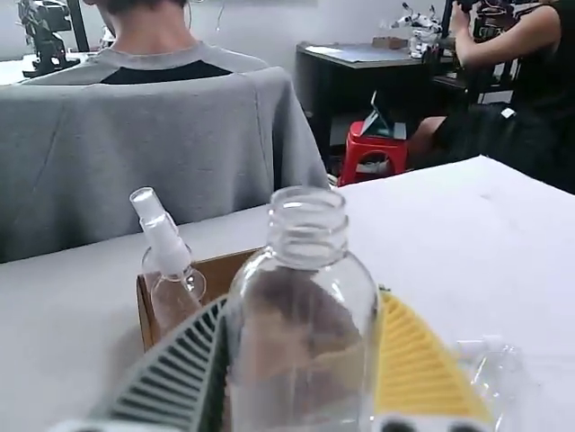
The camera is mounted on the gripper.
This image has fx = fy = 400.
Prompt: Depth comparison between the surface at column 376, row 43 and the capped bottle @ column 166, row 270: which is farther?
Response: surface at column 376, row 43

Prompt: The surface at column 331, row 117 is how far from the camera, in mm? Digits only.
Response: 2164

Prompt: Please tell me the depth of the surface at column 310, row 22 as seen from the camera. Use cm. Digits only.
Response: 219.2

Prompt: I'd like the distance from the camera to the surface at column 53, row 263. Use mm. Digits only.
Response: 503

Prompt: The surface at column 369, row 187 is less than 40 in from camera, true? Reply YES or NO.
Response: YES.

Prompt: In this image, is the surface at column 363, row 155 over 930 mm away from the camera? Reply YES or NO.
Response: YES.

